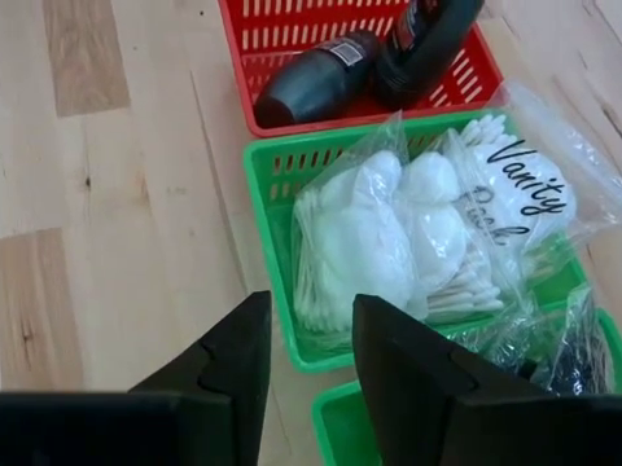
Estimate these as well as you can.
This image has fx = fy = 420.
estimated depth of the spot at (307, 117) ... 23.9 cm
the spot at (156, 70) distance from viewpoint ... 27.8 cm
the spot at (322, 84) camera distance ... 24.5 cm
